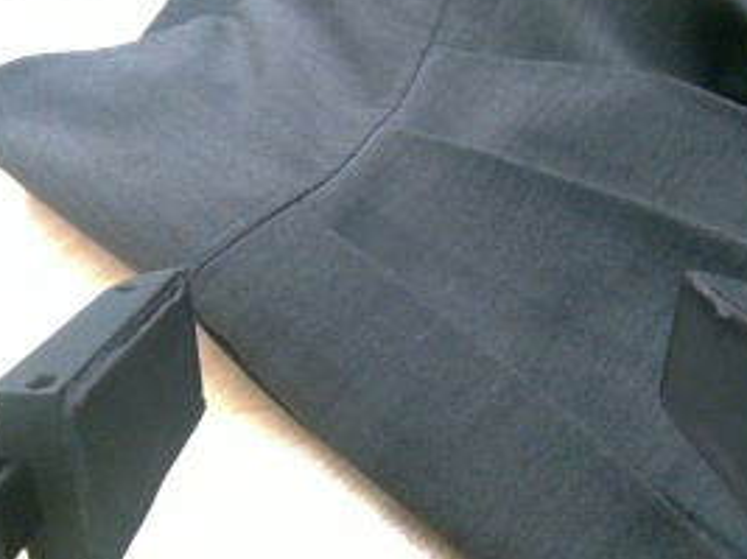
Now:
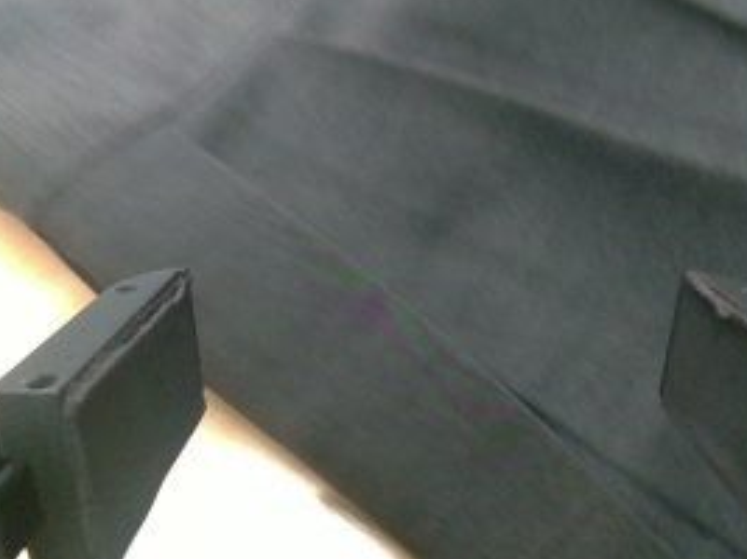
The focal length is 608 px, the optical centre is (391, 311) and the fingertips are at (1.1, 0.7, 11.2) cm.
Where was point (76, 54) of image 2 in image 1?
[207, 131]
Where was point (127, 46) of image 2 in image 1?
[254, 125]
